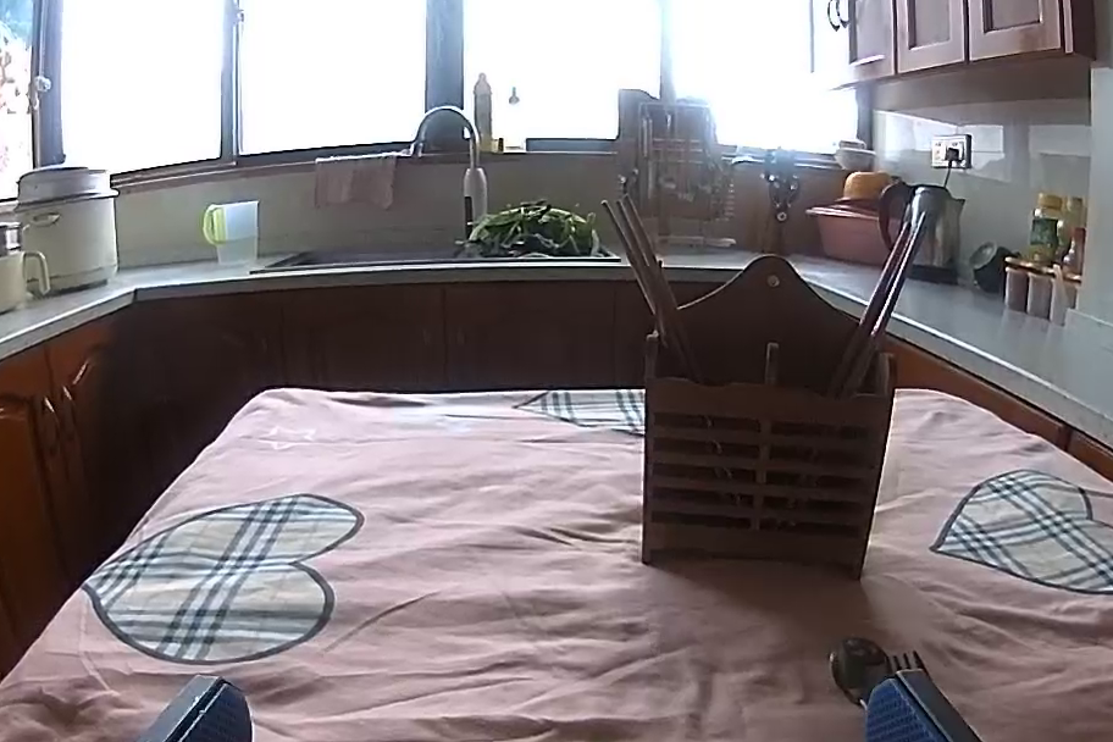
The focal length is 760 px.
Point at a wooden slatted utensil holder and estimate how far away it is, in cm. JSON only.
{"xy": [753, 461], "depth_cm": 43.0}
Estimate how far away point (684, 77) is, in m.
2.060
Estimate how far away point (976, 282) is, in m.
1.450
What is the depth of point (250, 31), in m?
1.932
